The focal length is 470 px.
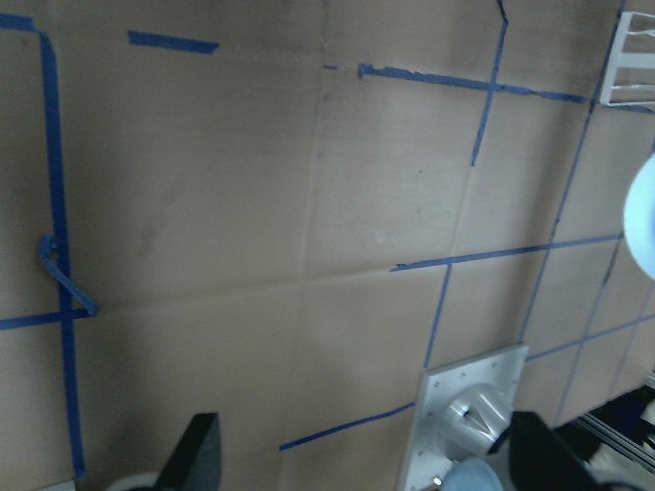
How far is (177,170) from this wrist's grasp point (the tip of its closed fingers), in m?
0.33

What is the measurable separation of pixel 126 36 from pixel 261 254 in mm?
237

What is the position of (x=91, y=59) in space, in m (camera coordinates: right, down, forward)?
(-0.185, -0.143, 0.363)

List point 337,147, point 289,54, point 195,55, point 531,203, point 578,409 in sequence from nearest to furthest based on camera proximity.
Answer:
point 195,55
point 289,54
point 337,147
point 531,203
point 578,409

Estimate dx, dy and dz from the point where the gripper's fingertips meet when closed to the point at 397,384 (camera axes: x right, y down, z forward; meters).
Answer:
(0.088, 0.154, 0.562)

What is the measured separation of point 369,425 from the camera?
0.72 m

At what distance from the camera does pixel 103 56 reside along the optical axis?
0.37m

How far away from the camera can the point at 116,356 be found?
46.1cm

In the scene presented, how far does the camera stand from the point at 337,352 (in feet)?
2.05

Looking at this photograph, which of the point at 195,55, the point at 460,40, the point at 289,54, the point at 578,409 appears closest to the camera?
the point at 195,55

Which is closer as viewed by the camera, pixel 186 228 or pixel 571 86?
pixel 186 228

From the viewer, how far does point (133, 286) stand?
44.6 cm

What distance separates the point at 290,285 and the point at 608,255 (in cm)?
72.0

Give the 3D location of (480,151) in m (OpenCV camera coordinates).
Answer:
(0.199, -0.125, 0.635)

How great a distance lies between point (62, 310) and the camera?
1.371ft

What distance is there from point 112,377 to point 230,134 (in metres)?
0.27

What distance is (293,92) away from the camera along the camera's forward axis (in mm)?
461

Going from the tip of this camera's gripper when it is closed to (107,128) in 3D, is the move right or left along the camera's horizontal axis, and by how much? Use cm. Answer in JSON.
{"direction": "left", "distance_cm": 19.5}

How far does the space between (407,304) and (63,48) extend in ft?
1.63

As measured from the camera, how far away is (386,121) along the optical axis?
0.53m

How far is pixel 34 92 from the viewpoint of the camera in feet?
1.15

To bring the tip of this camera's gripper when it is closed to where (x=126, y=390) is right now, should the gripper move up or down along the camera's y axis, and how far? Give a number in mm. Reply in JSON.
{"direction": "down", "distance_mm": 89}

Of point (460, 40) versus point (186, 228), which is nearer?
point (186, 228)

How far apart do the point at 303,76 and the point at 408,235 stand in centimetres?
25.4

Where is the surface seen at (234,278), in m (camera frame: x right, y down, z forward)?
(-0.103, 0.036, 0.501)

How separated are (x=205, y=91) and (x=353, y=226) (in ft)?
0.76
